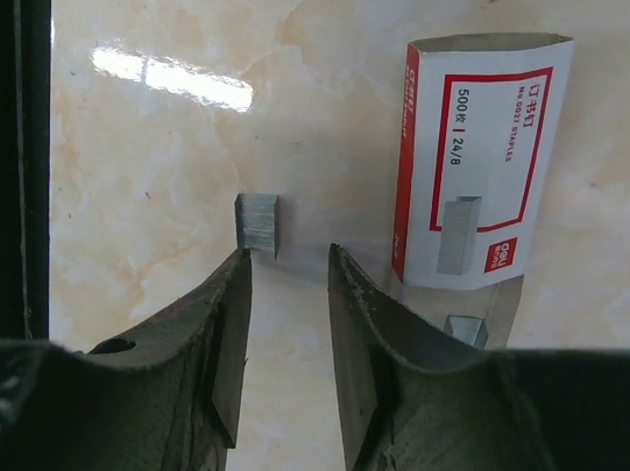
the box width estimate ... 4 cm
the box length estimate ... 7 cm
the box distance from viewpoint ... 10 cm
